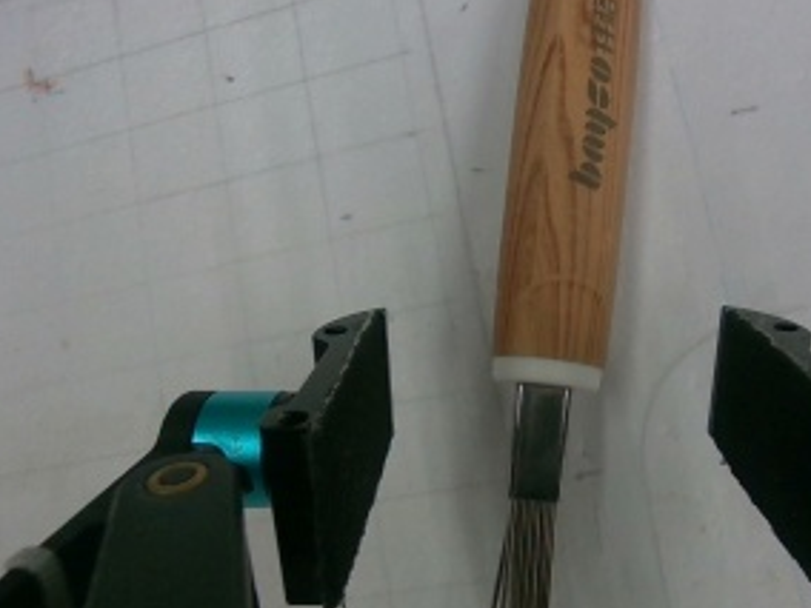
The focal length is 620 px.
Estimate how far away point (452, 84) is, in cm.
13.7
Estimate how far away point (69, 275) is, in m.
0.150
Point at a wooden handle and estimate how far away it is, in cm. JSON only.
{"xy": [583, 24], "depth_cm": 11.2}
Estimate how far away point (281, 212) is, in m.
0.142
